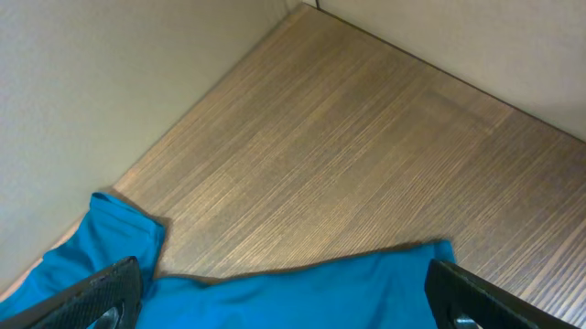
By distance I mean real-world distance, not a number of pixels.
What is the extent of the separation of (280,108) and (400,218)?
240 mm

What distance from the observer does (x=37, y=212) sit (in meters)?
0.437

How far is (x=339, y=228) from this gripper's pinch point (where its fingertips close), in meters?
0.287

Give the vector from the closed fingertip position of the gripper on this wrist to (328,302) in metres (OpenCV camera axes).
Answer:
(0.044, 0.126, 0.247)

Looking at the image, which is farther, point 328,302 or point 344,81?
point 344,81

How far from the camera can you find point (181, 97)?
489mm

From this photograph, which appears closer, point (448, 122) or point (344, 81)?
point (448, 122)

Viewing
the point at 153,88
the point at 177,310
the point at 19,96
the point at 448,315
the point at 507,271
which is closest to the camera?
the point at 448,315

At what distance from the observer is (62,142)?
0.397 metres

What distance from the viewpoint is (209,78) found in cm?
50.4

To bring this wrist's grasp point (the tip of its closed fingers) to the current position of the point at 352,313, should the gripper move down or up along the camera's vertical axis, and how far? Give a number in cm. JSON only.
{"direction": "down", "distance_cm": 13.4}

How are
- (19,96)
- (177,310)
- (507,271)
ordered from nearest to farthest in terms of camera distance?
1. (507,271)
2. (19,96)
3. (177,310)

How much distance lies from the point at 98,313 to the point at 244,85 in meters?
0.468

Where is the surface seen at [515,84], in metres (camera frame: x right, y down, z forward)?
(0.263, -0.093, 0.344)

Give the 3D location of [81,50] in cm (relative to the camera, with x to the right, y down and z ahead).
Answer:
(-24.5, -13.3, 34.6)

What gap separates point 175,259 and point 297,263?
0.180m

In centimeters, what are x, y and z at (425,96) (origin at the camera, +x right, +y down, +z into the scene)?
(18.5, -9.2, 40.5)

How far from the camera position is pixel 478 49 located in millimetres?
347

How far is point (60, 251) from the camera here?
480mm

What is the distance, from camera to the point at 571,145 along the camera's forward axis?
13.06 inches

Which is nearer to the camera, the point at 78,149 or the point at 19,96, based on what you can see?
the point at 19,96

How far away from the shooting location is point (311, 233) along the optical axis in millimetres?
379

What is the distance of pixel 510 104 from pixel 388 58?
172mm

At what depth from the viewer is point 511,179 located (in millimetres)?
336

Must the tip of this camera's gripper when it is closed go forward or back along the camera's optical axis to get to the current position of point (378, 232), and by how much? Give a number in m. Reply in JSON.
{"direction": "forward", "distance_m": 0.261}

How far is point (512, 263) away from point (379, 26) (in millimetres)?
356

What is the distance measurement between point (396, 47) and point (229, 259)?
0.395 metres
